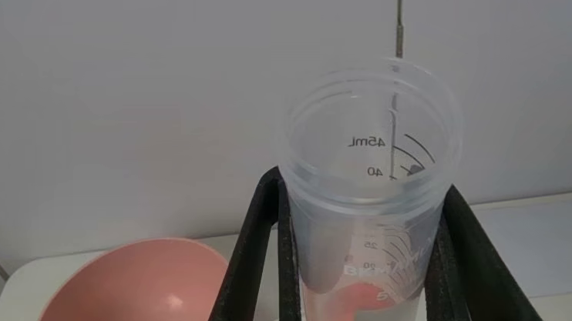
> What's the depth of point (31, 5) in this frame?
35.1 cm
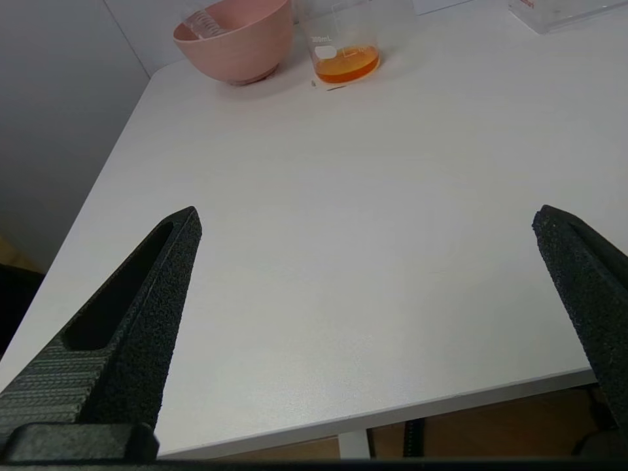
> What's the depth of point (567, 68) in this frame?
35.2 cm
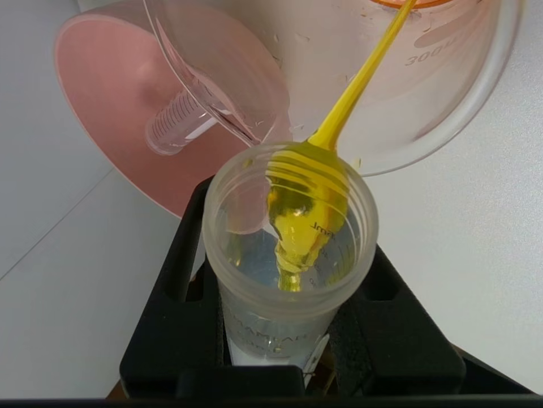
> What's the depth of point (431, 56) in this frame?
17.6 cm
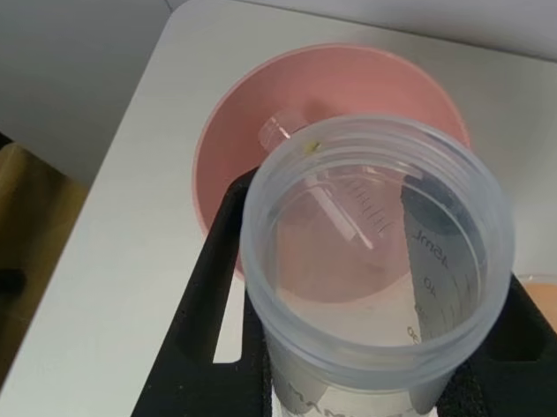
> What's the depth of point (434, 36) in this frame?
39.6 cm
